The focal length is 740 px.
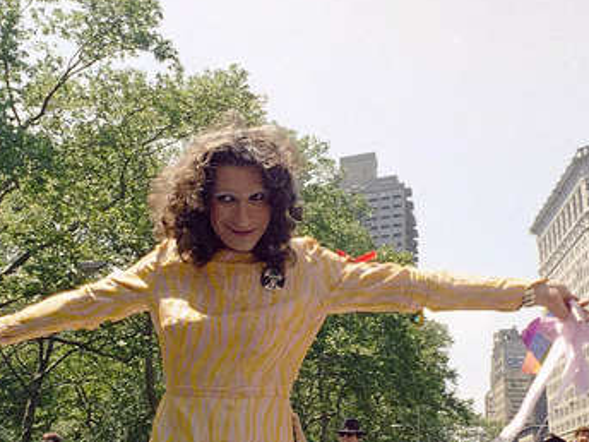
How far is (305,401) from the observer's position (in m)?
34.6

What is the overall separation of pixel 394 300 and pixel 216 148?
796mm

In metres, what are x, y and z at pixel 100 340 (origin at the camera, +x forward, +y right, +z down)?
(22.13, -5.87, 3.59)

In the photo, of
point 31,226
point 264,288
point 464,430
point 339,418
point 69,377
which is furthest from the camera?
point 464,430

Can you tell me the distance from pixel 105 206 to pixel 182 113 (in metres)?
3.72

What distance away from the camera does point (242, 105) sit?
2360 centimetres

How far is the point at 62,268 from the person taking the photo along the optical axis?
18.1 metres

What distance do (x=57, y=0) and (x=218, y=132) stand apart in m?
18.6

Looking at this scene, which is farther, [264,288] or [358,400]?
[358,400]

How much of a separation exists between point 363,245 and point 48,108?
18.3m

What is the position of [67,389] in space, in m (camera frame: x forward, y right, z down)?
(30.21, -9.36, 6.95)

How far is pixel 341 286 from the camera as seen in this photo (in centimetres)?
252

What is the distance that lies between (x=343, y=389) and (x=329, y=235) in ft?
22.5

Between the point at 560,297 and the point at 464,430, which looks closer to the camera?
the point at 560,297

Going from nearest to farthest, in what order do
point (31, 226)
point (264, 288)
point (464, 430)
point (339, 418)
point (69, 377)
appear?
point (264, 288) → point (31, 226) → point (69, 377) → point (339, 418) → point (464, 430)

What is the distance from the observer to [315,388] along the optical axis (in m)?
35.8

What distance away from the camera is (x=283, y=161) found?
2.61 meters

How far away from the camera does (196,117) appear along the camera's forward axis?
880 inches

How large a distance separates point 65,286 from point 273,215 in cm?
1683

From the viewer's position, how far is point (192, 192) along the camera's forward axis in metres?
2.52

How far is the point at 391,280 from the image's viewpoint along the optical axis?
8.26ft

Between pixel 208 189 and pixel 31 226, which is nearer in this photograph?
pixel 208 189

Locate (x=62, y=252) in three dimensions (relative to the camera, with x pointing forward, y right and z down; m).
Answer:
(18.53, -5.89, 0.80)
